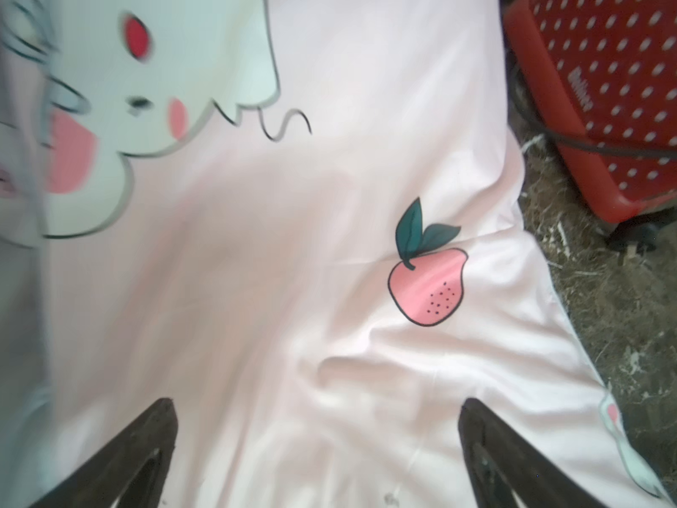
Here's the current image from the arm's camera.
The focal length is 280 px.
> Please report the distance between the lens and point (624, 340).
The photo places point (624, 340) at a depth of 32.8 centimetres.
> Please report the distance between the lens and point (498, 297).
The photo places point (498, 297) at a depth of 23.0 centimetres.
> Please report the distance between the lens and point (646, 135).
The photo places point (646, 135) at a depth of 29.8 centimetres.
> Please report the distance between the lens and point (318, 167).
The photo places point (318, 167) at a depth of 18.1 centimetres.
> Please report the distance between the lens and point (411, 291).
The photo places point (411, 291) at a depth of 20.4 centimetres.
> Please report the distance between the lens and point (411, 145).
The photo places point (411, 145) at a depth of 20.0 centimetres.
